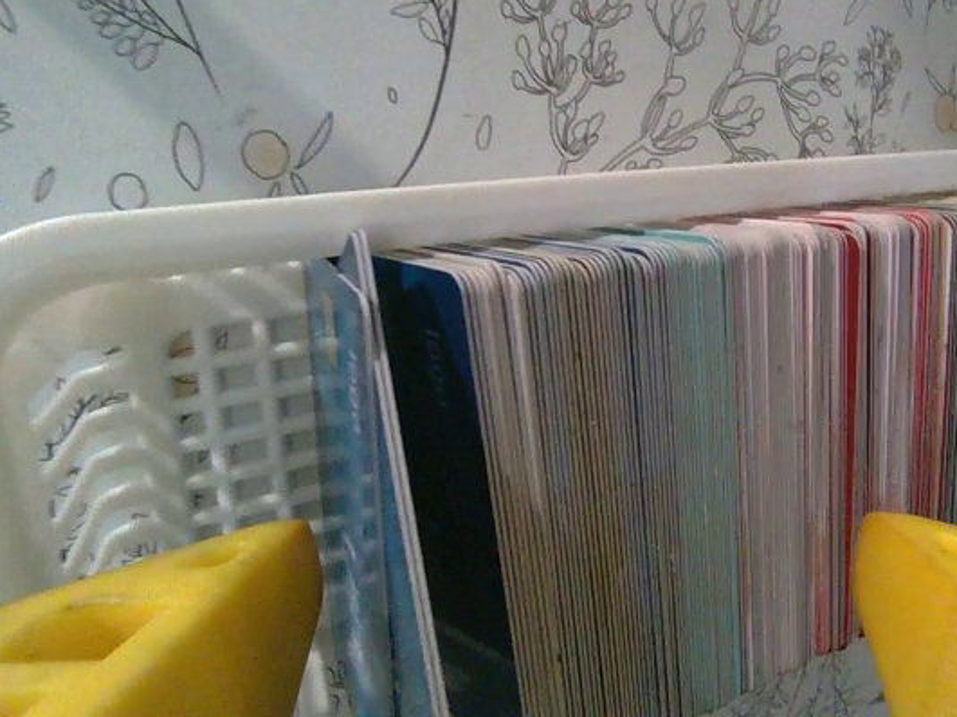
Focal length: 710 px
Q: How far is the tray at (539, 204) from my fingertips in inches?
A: 2.0 inches
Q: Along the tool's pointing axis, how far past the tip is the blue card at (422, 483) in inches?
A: 0.3 inches
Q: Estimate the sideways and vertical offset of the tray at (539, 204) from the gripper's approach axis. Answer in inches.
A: left by 0.3 inches, up by 1.5 inches
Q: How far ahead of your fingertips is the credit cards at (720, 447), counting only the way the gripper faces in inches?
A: 0.8 inches
